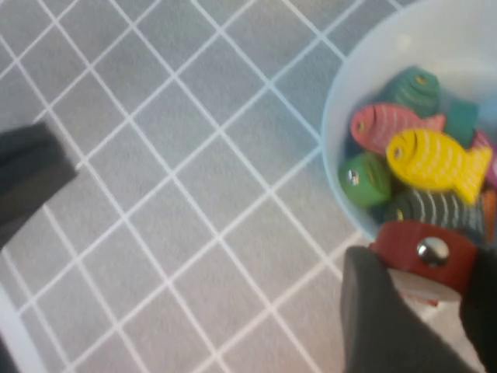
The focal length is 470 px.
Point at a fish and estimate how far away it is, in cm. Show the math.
Position in the image: (436, 165)
Endpoints: (386, 148), (484, 177)
Size in the image = sqrt((484 - 386)^2 + (177 - 148)^2) = 102 px
Real size: about 4.2 cm
Distance from the camera = focal length * real size / size in the image = 470 * 4.2 / 102 = 19.4 cm
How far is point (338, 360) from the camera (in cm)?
23.2
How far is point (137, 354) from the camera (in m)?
0.26
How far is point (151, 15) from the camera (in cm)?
30.0
